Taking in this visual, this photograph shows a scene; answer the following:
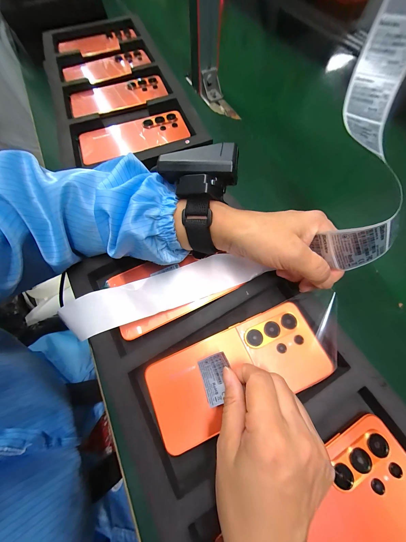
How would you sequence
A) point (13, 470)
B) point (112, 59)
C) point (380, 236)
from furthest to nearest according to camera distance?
point (112, 59), point (13, 470), point (380, 236)

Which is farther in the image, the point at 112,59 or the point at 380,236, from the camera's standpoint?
the point at 112,59

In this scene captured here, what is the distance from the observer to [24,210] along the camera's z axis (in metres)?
0.182

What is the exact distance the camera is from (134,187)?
0.603ft

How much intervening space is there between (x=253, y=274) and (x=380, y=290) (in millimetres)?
196

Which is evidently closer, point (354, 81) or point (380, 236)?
point (380, 236)

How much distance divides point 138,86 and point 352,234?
1.488ft

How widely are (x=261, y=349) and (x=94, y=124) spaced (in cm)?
41.6

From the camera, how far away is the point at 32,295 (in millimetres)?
532

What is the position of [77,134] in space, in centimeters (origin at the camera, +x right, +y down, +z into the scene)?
(-20.4, -22.1, 34.0)

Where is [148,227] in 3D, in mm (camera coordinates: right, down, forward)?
(-49, -39, 187)

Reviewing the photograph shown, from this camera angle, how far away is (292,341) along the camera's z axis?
213mm

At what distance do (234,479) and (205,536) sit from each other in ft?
0.272

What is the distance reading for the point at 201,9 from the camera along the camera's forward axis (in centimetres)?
39.2

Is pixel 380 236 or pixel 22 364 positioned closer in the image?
pixel 380 236

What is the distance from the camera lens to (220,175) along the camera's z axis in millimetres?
177

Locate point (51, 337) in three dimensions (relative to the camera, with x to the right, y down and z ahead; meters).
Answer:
(-0.285, 0.126, 0.396)

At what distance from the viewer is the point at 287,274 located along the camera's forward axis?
202 mm

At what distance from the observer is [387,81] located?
20.2 cm

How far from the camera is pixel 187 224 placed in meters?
0.189

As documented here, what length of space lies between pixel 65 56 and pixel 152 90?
0.677 ft

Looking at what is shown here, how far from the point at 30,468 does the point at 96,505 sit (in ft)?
0.410

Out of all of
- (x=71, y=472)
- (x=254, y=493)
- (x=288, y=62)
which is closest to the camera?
(x=254, y=493)
